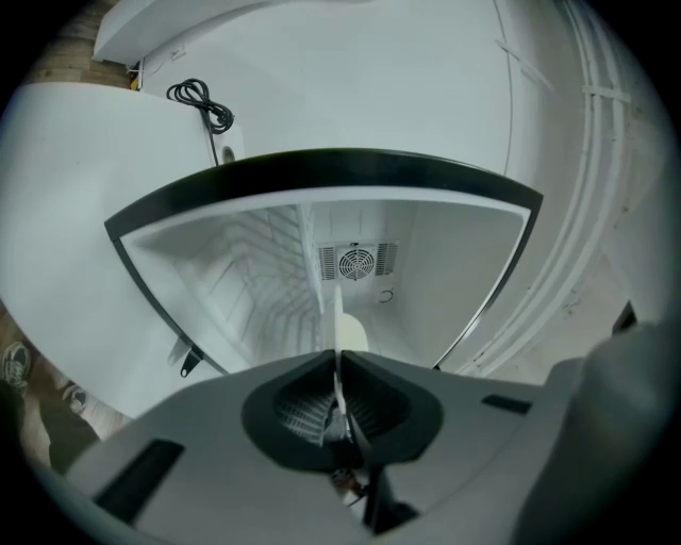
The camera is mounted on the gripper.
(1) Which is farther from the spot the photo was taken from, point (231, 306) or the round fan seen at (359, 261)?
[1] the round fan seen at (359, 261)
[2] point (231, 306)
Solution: 1
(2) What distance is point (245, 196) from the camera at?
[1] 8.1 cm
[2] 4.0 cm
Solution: 1
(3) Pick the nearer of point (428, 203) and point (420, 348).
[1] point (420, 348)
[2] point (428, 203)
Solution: 2
